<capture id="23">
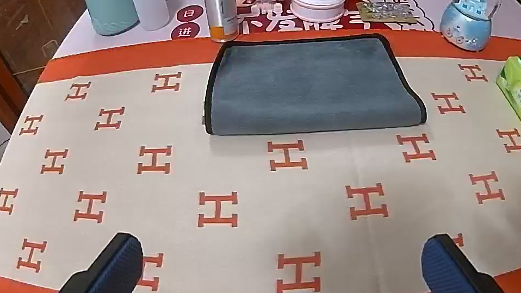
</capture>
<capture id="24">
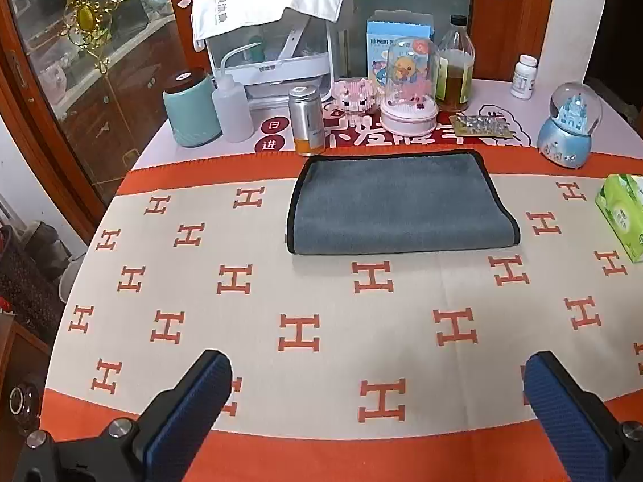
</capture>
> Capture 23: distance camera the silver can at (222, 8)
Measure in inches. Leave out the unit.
20.2
